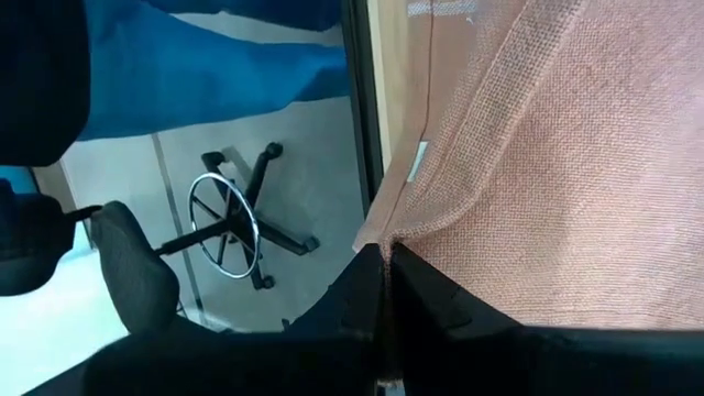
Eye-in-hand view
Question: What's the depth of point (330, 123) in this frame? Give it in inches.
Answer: Close to 48.8 in.

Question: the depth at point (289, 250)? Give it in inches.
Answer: I'd estimate 56.0 in.

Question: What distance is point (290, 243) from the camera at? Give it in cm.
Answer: The camera is 141.5 cm from point (290, 243).

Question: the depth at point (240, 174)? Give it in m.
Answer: Point (240, 174) sits about 1.563 m away.

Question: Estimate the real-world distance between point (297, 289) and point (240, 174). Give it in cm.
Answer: ~56.5 cm

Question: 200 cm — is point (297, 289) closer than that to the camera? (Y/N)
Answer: Y

